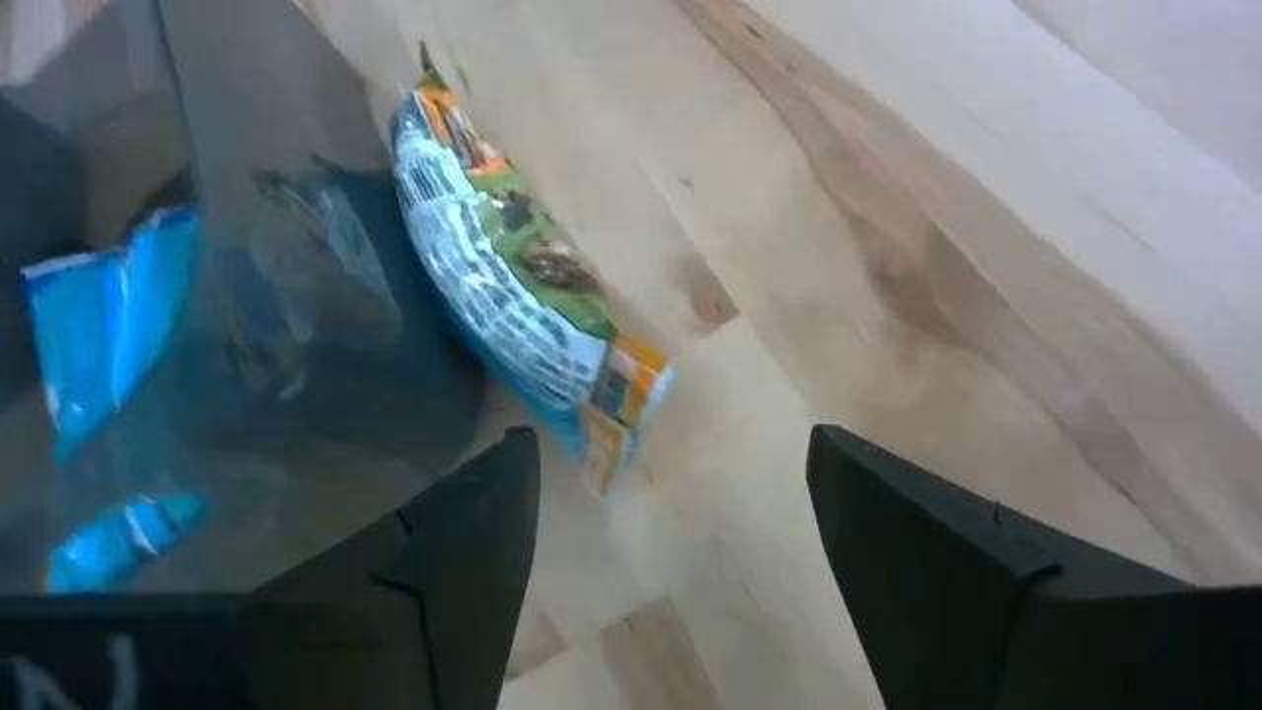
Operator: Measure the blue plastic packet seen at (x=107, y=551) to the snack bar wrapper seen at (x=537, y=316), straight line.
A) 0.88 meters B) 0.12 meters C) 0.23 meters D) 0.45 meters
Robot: B
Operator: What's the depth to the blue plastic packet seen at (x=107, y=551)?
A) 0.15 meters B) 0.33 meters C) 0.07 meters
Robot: A
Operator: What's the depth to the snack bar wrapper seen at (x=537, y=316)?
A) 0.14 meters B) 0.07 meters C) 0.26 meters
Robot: A
